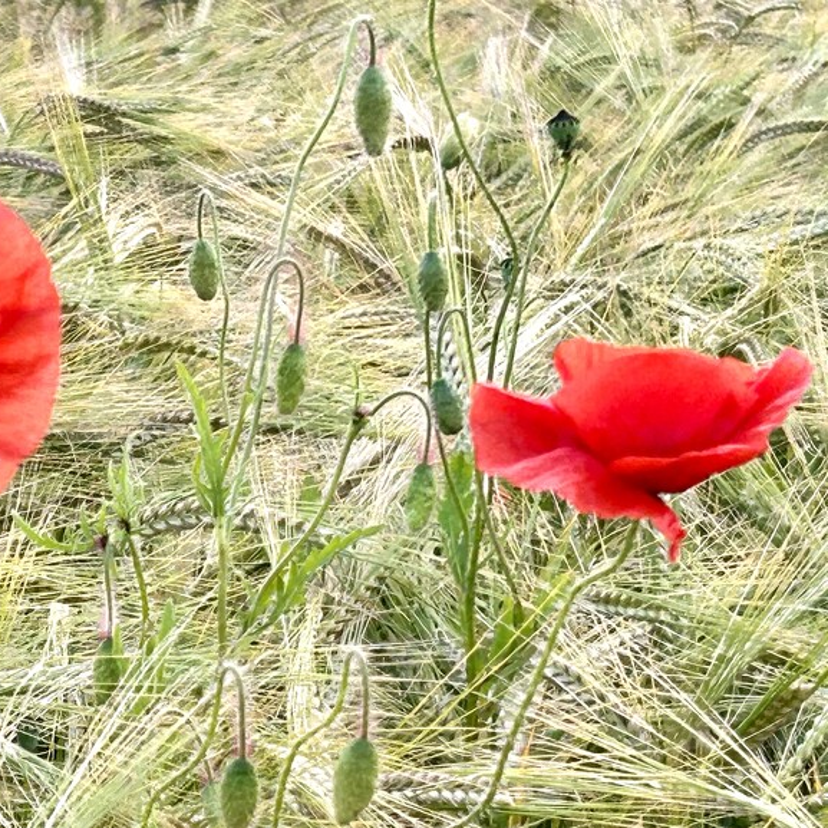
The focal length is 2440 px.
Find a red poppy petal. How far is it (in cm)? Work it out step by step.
Position in the image: (557, 461)
Endpoints: (471, 408), (682, 538)
Size in pixels = sqrt((682 - 471)**2 + (538 - 408)**2) = 248 px
Actual size ~ 5.9 cm
Distance from the camera = focal length * actual size / size in pixels = 2440 * 5.9 / 248 = 58.0 cm
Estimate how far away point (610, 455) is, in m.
0.571
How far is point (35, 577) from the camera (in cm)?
79.8
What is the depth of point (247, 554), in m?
0.834
